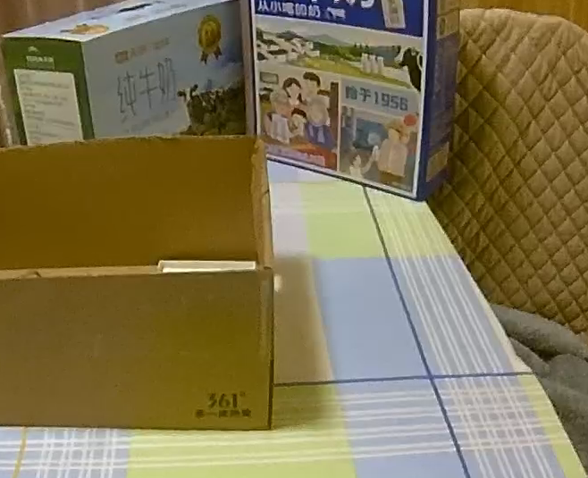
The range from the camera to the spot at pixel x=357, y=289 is 23 inches.
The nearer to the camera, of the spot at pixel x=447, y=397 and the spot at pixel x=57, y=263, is the spot at pixel x=447, y=397.
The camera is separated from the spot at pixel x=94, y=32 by 24 inches.
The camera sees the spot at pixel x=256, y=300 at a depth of 15 inches.
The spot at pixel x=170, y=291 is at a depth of 15 inches.
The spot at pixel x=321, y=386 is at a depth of 19 inches.
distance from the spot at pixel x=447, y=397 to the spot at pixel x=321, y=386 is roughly 4 inches
